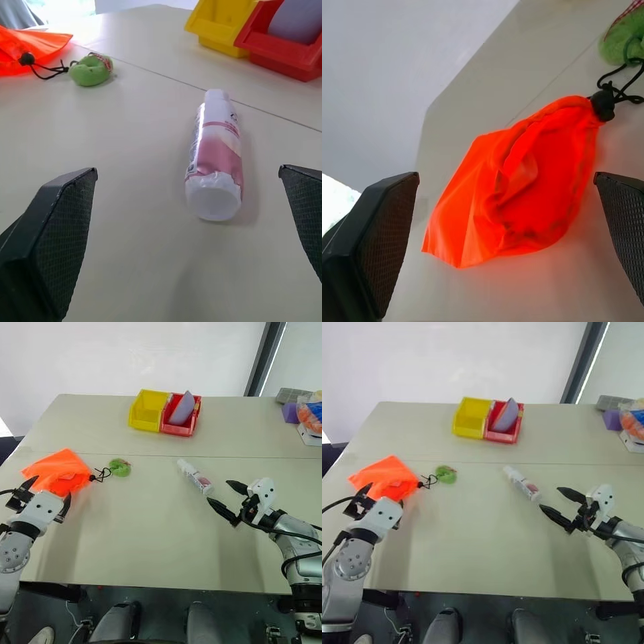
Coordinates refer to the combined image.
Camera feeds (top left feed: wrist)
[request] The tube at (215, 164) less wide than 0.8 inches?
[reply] No.
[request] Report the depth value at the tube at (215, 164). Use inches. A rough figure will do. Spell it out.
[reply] Seven inches.
